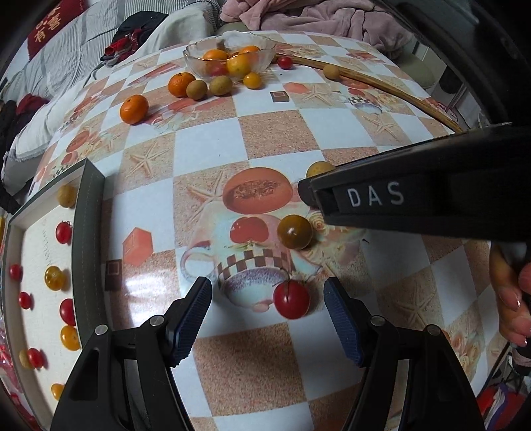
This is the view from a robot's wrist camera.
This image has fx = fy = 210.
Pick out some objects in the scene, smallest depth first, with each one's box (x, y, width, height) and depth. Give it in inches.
- red cherry tomato: [273, 280, 37, 39], 4.3 in
- red cherry tomato: [230, 216, 39, 28], 5.6 in
- yellow cherry tomato: [243, 72, 19, 18], 7.8 in
- red cherry tomato: [277, 56, 16, 14], 8.9 in

